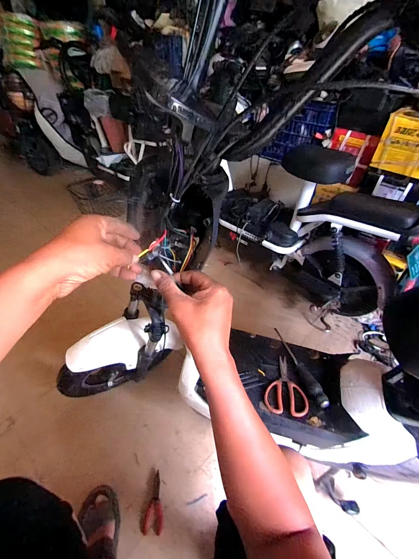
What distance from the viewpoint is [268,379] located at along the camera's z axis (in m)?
0.705

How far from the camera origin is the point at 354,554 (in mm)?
737

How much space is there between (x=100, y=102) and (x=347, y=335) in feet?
7.006

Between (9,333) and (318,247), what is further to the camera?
(318,247)

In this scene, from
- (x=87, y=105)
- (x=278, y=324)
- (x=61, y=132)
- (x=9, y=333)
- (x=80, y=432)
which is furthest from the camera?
(x=61, y=132)

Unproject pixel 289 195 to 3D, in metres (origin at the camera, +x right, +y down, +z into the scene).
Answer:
(0.442, -0.462, 1.430)

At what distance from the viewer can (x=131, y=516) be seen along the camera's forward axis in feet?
2.456

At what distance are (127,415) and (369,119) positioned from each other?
143.8cm

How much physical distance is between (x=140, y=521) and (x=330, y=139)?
154.0cm

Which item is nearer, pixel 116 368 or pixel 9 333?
pixel 9 333

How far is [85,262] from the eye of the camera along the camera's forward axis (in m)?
0.293

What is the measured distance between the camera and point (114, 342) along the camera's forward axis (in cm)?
73.7

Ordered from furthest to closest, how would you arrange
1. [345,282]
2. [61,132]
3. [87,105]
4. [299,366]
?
[61,132] > [87,105] > [345,282] > [299,366]

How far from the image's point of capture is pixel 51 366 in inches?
42.83

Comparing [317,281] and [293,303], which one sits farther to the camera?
[293,303]

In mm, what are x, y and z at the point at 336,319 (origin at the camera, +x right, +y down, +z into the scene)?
(662, 209, 1355)

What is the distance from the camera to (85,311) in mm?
1250

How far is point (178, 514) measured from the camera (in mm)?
762

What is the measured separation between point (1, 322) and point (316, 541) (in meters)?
0.421

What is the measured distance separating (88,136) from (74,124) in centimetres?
13.8

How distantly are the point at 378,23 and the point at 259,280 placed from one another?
123.6 centimetres

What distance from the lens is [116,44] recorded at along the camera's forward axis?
1.689 m

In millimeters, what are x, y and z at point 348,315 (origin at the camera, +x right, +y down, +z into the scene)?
(691, 176, 1285)
